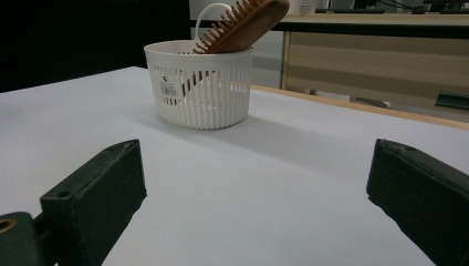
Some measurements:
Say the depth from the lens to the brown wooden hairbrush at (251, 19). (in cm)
around 25 centimetres
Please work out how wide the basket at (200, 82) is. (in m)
around 0.10 metres
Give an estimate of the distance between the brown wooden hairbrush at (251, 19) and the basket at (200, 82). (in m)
around 0.09 metres
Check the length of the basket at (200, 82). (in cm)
around 14 centimetres
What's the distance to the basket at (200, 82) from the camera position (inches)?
around 12 inches
